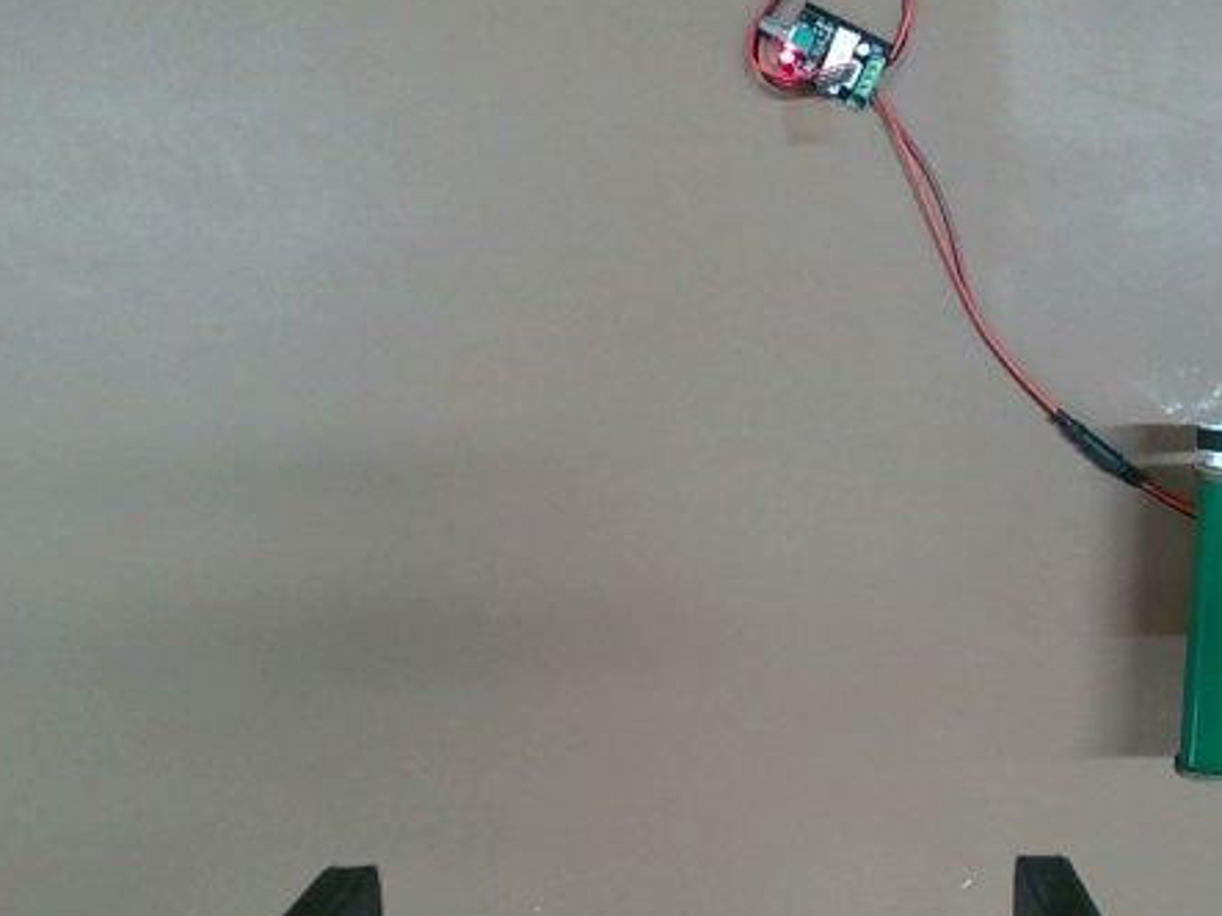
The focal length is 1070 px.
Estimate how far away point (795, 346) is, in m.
0.56
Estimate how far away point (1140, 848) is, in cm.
61.4
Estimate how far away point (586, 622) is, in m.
0.59
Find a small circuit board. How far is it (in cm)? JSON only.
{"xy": [839, 56], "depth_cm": 52.6}
